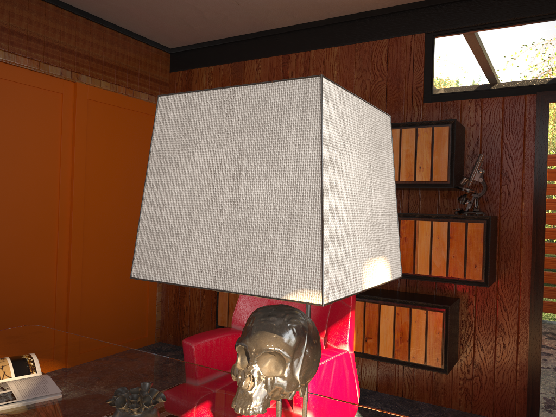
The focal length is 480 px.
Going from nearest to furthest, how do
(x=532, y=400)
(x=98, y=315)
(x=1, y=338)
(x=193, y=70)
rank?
(x=1, y=338) → (x=532, y=400) → (x=98, y=315) → (x=193, y=70)

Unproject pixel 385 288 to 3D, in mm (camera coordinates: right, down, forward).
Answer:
(720, 531, 3216)

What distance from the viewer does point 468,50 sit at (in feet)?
9.84

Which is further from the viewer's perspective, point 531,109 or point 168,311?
point 168,311

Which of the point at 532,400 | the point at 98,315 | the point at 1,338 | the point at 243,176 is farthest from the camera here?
the point at 98,315

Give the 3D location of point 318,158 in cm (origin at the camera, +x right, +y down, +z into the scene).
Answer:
(5, -6, 58)

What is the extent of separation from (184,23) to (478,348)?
304 cm

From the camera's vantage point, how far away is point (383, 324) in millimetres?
2893

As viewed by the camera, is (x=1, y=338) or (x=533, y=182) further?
(x=533, y=182)

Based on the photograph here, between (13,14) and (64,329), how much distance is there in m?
2.14

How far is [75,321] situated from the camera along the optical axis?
11.5 feet

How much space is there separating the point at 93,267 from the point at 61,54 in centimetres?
154

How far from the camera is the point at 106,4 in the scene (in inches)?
131

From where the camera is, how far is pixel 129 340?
3.96 meters

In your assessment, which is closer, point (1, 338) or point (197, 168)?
point (197, 168)

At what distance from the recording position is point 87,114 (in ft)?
11.7

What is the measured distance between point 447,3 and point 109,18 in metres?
2.39

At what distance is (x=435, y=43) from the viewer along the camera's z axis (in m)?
3.10

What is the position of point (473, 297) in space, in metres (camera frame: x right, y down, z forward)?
(1.19, 0.54, 2.94)

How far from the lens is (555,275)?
18.1 feet

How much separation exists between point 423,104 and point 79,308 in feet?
9.21

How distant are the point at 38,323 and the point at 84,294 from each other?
380 millimetres

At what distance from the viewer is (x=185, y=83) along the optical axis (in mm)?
4146
